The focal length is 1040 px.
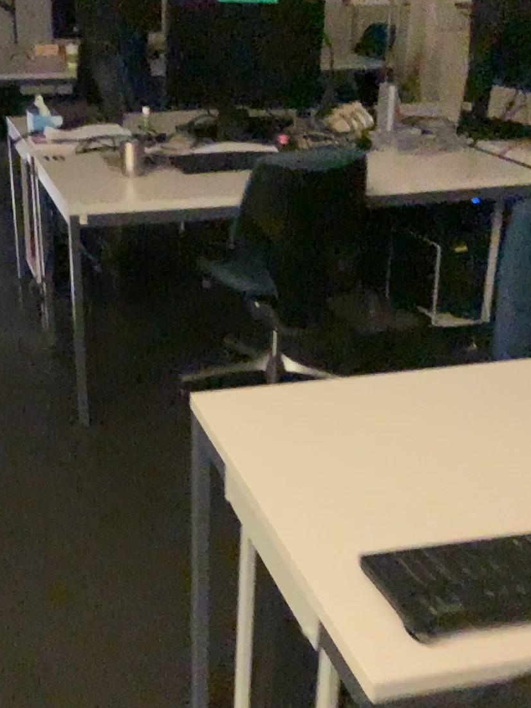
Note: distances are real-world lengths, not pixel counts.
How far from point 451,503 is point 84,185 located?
2.25 metres

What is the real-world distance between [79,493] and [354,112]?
1.99 m

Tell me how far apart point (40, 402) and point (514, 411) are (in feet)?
7.00

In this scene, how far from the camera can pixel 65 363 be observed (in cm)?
377

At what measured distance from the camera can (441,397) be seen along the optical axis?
1.79 metres

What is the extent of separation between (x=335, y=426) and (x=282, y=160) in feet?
5.71

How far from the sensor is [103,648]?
7.44ft

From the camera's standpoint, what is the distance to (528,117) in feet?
15.4

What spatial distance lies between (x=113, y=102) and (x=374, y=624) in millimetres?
3990

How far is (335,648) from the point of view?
1.16 metres

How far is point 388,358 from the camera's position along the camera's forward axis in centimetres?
385

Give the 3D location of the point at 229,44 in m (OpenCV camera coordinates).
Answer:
(-0.13, -1.06, 3.66)

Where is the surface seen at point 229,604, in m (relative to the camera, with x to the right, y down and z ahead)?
(-0.09, 0.60, 2.46)

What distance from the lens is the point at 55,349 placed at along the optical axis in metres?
3.90

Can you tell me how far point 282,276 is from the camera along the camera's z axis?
327 cm

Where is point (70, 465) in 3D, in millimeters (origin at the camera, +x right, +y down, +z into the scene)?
(-590, 335, 3088)

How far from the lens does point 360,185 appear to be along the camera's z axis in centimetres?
375
